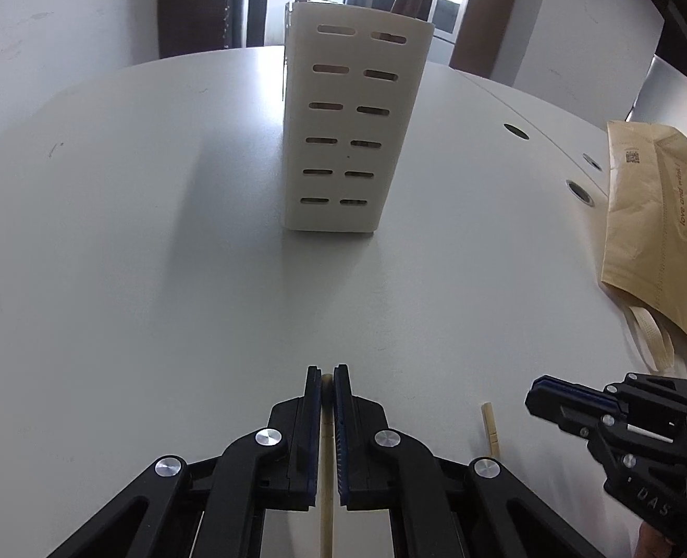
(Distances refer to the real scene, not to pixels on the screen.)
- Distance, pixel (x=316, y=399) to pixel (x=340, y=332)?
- About 0.100 m
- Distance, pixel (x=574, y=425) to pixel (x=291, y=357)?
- About 0.159 m
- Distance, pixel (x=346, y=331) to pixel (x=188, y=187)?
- About 0.197 m
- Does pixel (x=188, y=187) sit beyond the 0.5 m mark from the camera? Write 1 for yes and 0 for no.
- 0
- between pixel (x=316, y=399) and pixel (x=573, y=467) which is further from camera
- Pixel (x=573, y=467)
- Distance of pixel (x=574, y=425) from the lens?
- About 0.112 m
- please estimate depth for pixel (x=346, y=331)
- About 0.195 m
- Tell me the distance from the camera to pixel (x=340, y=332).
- About 0.194 m
